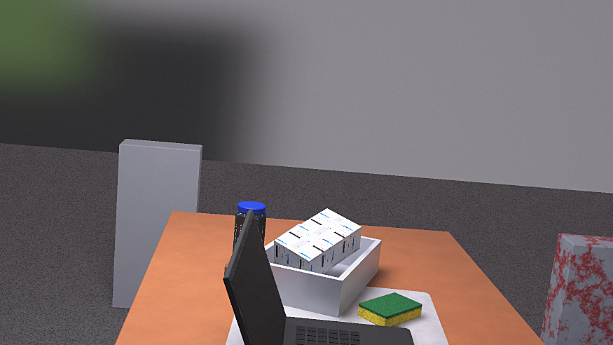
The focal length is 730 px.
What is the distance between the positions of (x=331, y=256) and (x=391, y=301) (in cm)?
15.6

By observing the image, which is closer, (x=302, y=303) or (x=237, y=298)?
(x=237, y=298)

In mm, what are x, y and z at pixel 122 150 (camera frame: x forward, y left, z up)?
(2806, 709, 85)

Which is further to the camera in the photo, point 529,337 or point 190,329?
point 529,337

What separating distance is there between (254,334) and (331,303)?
0.379 meters

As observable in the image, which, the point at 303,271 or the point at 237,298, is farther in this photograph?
the point at 303,271

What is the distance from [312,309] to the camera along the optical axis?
4.552 feet

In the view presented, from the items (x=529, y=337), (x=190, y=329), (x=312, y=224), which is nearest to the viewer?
(x=190, y=329)

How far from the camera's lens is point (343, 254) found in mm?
1512

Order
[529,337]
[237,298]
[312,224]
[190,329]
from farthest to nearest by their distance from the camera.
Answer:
[312,224] → [529,337] → [190,329] → [237,298]

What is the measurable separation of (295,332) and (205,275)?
326mm

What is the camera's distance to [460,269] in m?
1.723

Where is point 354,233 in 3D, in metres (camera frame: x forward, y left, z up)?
(1.512, -0.099, -0.128)

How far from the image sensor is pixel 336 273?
1.604 m

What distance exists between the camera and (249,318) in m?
1.009

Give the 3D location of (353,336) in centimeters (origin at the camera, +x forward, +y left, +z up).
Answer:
(126.7, -8.2, -28.7)

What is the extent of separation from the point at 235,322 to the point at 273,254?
0.251m

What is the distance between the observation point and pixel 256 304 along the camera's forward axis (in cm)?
108.5

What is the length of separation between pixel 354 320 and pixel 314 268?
0.137 metres

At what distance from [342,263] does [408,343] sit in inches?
16.58

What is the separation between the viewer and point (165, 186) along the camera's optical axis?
2848 mm

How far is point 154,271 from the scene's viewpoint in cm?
151.7

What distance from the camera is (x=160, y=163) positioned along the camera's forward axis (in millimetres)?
2826
